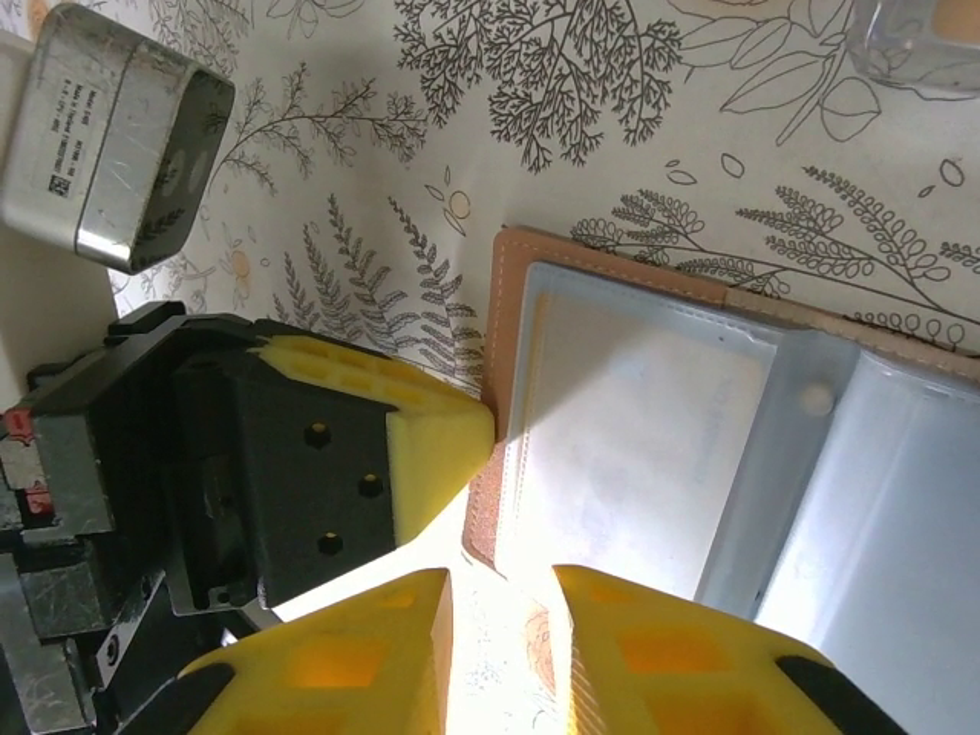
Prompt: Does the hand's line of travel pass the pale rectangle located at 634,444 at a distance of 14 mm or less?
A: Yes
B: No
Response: B

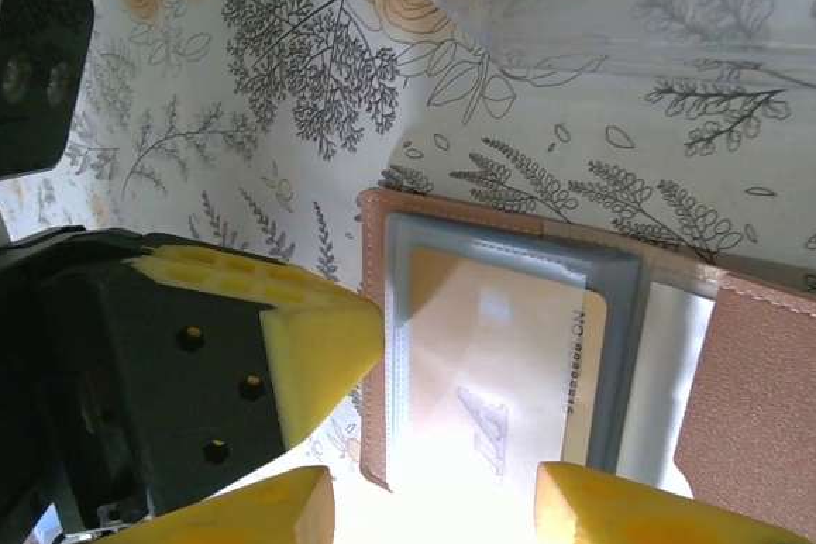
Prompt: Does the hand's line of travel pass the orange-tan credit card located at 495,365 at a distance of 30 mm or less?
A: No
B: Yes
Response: B

